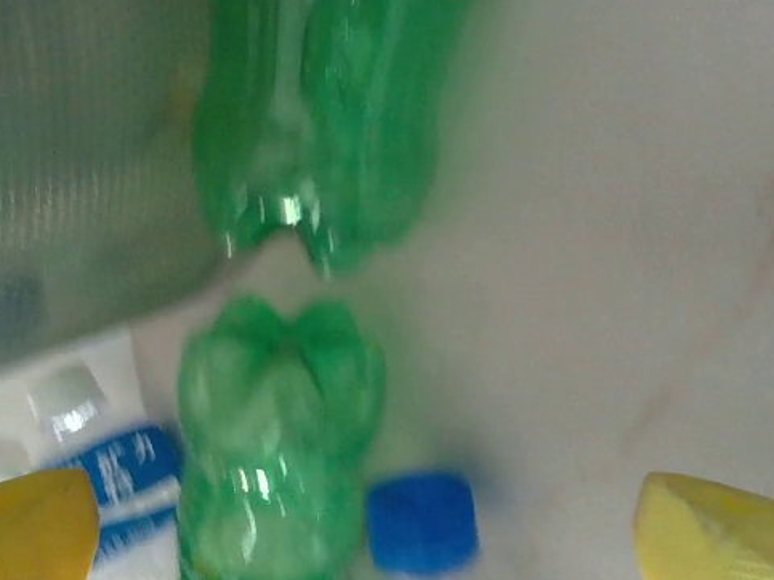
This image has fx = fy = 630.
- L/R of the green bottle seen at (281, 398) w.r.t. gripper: left
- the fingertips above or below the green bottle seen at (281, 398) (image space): below
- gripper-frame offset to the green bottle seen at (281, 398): left: 2.2 cm, down: 3.0 cm, forward: 6.4 cm
